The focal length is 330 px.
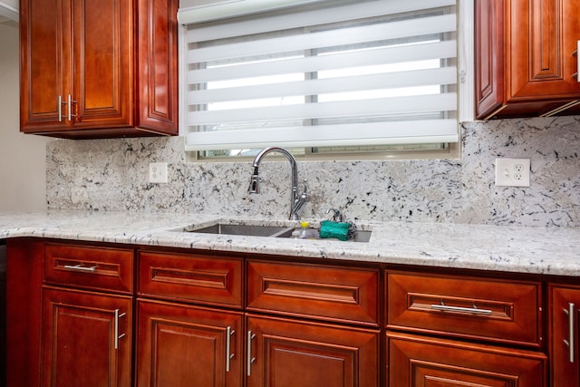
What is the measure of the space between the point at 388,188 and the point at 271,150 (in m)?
0.57

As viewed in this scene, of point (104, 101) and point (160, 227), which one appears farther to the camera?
point (104, 101)

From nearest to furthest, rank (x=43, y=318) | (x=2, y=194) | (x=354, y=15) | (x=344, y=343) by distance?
1. (x=344, y=343)
2. (x=43, y=318)
3. (x=354, y=15)
4. (x=2, y=194)

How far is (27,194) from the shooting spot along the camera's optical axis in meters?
2.17

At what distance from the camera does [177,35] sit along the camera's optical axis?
1.85 m

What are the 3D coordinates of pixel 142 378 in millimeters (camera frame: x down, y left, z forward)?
(643, 512, 1150)

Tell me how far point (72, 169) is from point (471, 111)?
2232mm

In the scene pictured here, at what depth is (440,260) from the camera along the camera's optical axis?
2.77 ft

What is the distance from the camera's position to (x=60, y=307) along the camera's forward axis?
125cm

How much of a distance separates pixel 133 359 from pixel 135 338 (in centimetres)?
8

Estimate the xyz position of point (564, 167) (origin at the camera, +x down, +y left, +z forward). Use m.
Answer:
(-0.11, -1.11, 1.34)

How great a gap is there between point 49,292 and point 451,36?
6.58 ft

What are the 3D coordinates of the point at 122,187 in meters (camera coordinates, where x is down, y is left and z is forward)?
(-0.04, 0.99, 1.95)

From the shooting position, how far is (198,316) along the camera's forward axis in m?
1.08

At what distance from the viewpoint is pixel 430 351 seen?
2.86 feet

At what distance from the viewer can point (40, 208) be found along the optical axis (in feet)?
6.95

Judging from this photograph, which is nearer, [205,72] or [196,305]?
[196,305]

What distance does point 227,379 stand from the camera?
104cm

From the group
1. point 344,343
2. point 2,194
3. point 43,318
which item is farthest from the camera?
point 2,194

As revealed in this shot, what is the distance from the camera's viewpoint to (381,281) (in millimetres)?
922

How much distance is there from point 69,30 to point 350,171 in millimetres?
1575

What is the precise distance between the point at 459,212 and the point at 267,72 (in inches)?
45.2

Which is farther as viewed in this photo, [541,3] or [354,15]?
[354,15]
